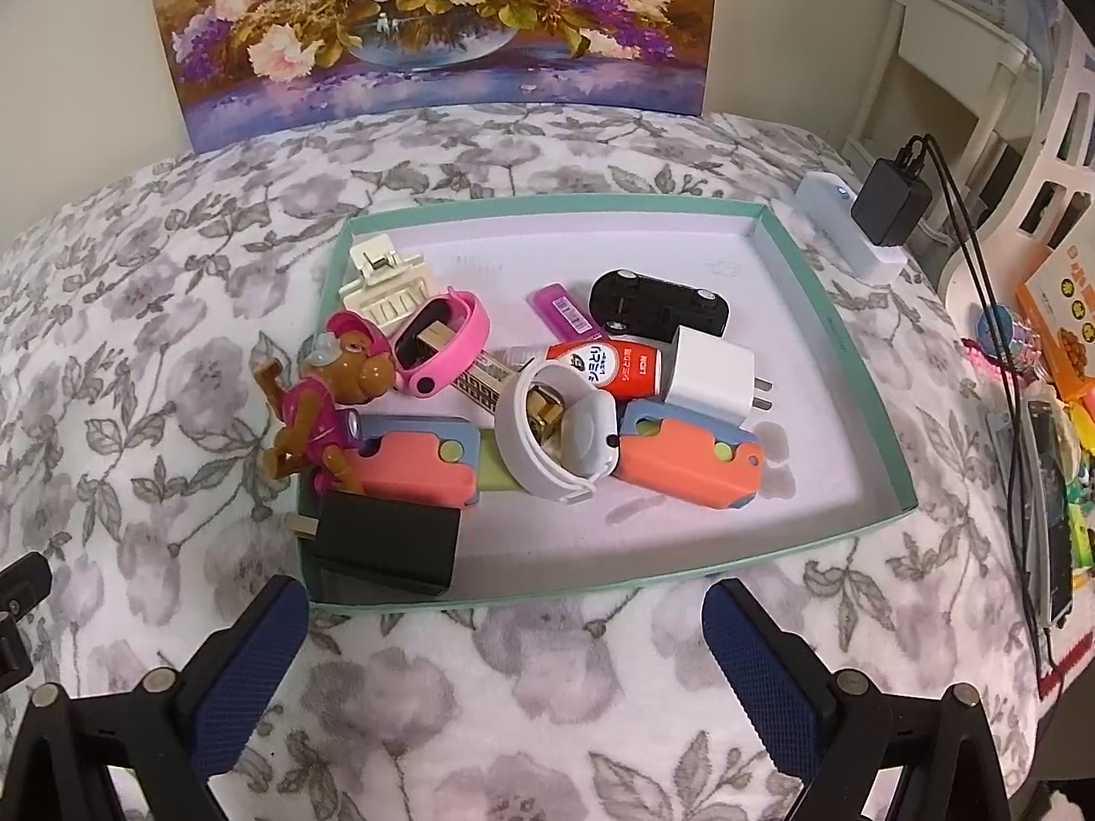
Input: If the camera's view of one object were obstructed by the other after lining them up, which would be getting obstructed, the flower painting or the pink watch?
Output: The flower painting
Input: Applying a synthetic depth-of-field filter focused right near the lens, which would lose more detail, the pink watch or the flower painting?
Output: The flower painting
